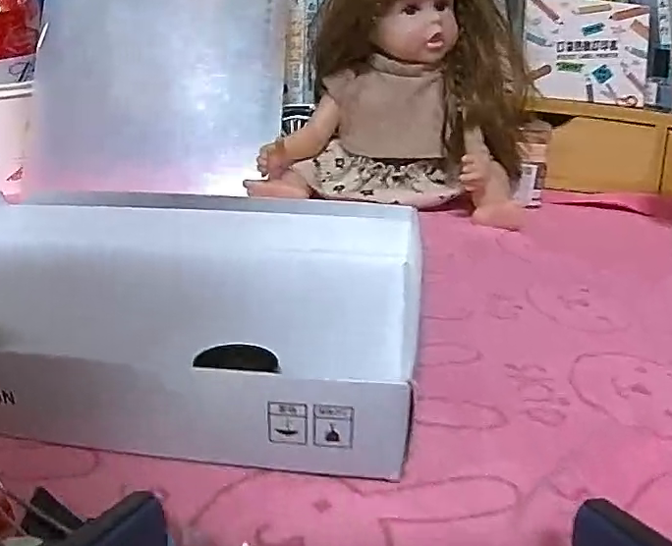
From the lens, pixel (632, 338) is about 14 in away.
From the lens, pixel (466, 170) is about 21 in away.
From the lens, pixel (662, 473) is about 9 in away.
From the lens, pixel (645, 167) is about 25 in away.
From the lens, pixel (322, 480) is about 9 in away.
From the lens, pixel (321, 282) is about 15 in away.
